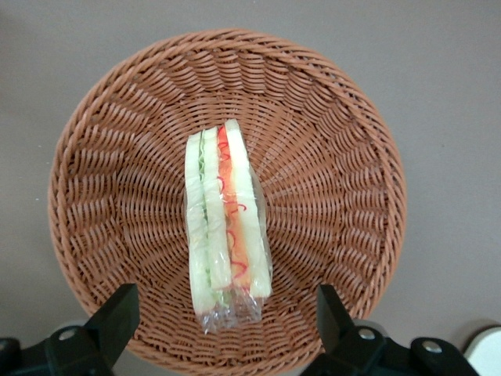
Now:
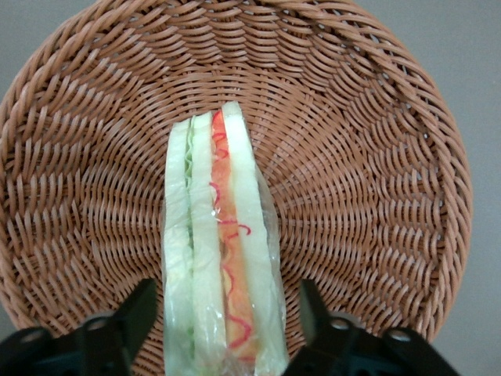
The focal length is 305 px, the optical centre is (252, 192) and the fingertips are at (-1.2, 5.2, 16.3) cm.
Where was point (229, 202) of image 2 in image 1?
[231, 189]
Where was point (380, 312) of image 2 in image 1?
[346, 277]
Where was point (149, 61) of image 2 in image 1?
[170, 90]
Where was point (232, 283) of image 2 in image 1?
[234, 241]
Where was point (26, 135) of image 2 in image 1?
[82, 145]
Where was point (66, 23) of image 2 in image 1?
[116, 67]
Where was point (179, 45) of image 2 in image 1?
[193, 79]
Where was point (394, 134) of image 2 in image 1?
[351, 141]
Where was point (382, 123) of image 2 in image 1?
[342, 133]
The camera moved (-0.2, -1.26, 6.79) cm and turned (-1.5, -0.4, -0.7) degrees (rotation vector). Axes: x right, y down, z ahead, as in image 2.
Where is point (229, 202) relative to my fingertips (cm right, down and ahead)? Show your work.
Match in image 1: (231, 189)
Lens distortion: small
Without the rotation = (231, 189) rotated by (1.5, 0.4, 0.7) degrees = (233, 181)
Disparity in y = 181 - 202 = -21 px
Pixels from centre = 181 - 192 = -11 px
Depth = (focal length · move down - pixels from centre · move ahead) / disparity = (305 · (-1.26) - (-11) · 6.79) / (-21) = (-384.3 - (-74.69)) / (-21) = -309.61 / (-21) = 14.7 cm
Right of the camera = (x - centre x) · depth / focal length = (229 - 252) · 14.7 / 305 = -1.1 cm
Down from the camera = (y - centre y) · depth / focal length = (202 - 192) · 14.7 / 305 = 0.5 cm
From the fingertips = (right, down, depth) - fingertips = (-1.1, 0.5, 14.7) - (-1.2, 5.2, 16.3) = (0.1, -4.7, -1.6) cm
Between the fingers? no
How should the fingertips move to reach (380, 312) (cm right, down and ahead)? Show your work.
Match in image 1: (346, 277)
Lens distortion: small
Without the rotation = (346, 277) rotated by (1.5, 0.4, 0.7) degrees = (347, 270)
Disparity in y = 270 - 312 = -42 px
Pixels from centre = 270 - 192 = 78 px
Depth = (focal length · move down - pixels from centre · move ahead) / disparity = (305 · (-1.26) - 78 · 6.79) / (-42) = (-384.3 - 529.62) / (-42) = -913.92 / (-42) = 21.8 cm
Right of the camera = (x - centre x) · depth / focal length = (380 - 252) · 21.8 / 305 = 9.1 cm
Down from the camera = (y - centre y) · depth / focal length = (312 - 192) · 21.8 / 305 = 8.6 cm
From the fingertips = (right, down, depth) - fingertips = (9.1, 8.6, 21.8) - (-1.2, 5.2, 16.3) = (10.3, 3.4, 5.5) cm
Between the fingers? no
